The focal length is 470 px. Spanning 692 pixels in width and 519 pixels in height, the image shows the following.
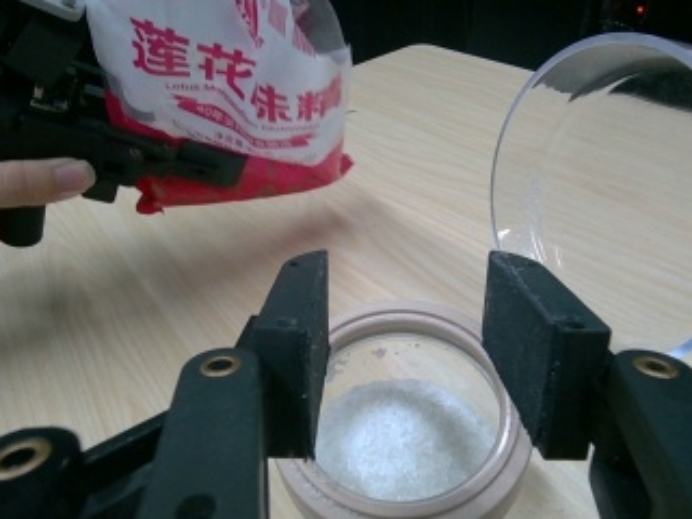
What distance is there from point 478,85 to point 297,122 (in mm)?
359

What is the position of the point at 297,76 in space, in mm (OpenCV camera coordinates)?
(-24, -90, 232)

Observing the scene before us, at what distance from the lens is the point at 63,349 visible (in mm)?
301

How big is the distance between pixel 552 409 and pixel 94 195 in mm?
262

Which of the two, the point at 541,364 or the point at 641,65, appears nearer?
the point at 541,364

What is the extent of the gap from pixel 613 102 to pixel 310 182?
20.1 centimetres

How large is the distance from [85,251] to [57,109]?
177mm

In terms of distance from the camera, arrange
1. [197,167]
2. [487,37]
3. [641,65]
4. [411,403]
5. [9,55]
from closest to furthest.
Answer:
[641,65], [411,403], [9,55], [197,167], [487,37]

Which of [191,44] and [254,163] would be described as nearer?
[191,44]

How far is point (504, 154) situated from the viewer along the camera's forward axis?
14.2cm

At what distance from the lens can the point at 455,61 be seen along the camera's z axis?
0.604m

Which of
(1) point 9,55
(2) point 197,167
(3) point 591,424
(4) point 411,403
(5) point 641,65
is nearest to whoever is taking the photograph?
(3) point 591,424

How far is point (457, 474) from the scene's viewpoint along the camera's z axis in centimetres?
13.4

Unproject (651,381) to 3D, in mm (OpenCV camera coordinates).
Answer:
(41, 17, 61)

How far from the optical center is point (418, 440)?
0.143m

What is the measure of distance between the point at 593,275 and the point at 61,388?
0.935 ft

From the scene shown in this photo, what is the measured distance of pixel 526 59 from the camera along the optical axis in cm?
148.6

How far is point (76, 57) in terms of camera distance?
0.723 ft

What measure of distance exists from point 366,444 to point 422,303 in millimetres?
51

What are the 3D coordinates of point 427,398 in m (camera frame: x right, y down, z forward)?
(0.027, 0.045, 0.152)

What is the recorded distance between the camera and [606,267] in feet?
0.463

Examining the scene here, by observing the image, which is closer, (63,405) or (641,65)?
(641,65)

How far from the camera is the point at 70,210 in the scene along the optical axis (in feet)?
1.404
